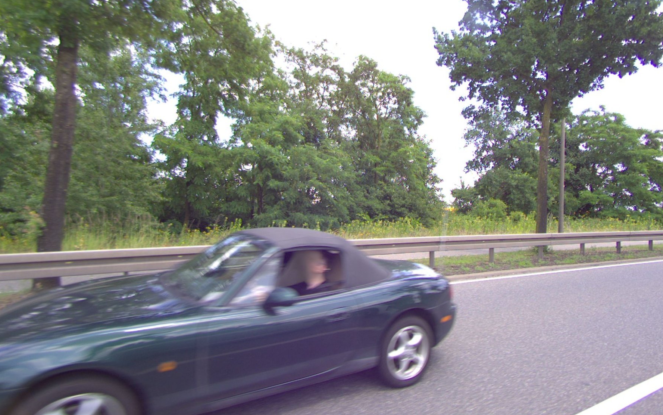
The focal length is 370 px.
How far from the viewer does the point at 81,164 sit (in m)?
12.8

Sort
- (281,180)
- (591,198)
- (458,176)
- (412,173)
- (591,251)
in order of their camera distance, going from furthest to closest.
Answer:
(458,176)
(591,198)
(412,173)
(281,180)
(591,251)

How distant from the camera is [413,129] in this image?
28579 mm

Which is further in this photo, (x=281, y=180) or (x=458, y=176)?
(x=458, y=176)

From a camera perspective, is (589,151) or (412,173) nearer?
(412,173)

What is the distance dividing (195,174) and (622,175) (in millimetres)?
33577

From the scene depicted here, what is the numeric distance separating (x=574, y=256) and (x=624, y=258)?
1825 mm

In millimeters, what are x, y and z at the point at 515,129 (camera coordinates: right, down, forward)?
(15040, -6121, 29907)

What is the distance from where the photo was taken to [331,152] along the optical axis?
18.9 metres

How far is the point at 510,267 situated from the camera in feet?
27.2

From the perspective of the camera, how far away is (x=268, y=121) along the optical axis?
19.0 meters

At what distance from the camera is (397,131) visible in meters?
24.3

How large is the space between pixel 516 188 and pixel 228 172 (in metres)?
21.5

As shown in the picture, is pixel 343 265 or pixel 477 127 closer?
pixel 343 265

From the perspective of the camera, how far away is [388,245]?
3279 millimetres

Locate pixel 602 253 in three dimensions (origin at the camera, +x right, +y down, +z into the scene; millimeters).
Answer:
(8048, 1310, 10839)

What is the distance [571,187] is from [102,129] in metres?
36.9

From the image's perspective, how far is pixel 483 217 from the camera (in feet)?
70.6

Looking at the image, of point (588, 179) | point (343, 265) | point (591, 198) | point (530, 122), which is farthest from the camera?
point (588, 179)

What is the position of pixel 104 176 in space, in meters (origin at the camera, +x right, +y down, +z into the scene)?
(-8.21, -1.09, 13.37)

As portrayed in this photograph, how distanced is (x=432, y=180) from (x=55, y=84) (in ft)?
98.0

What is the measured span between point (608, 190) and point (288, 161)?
30.2m

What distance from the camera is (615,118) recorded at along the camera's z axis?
33.4 metres
